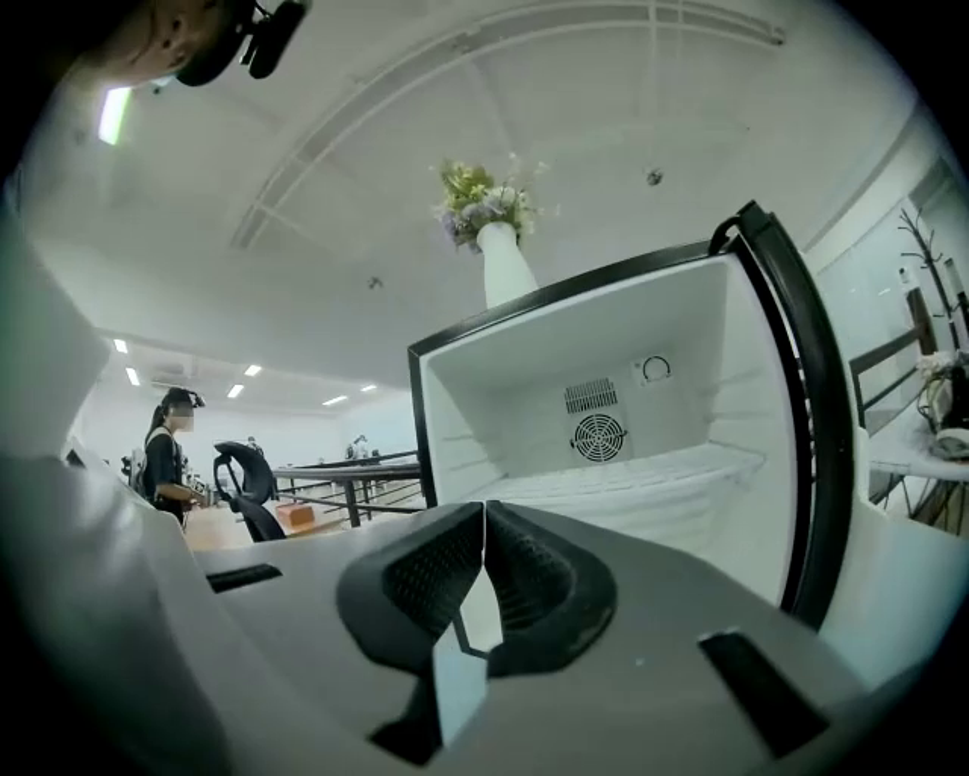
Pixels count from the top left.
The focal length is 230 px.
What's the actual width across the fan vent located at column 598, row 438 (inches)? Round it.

3 in

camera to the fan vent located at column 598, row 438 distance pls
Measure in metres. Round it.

0.36 m

